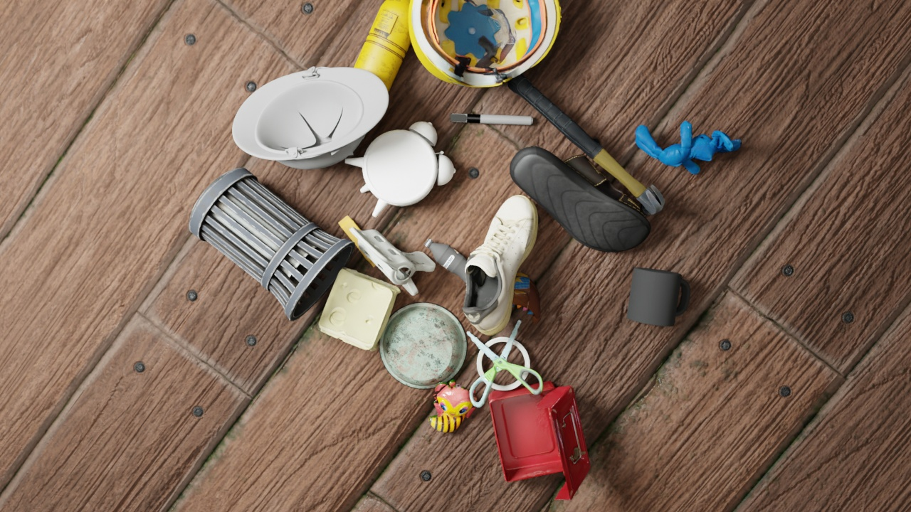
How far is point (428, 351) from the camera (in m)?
1.13
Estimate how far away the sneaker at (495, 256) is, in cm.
106.9
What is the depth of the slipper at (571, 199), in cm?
109.9
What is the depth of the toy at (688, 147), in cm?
107.5
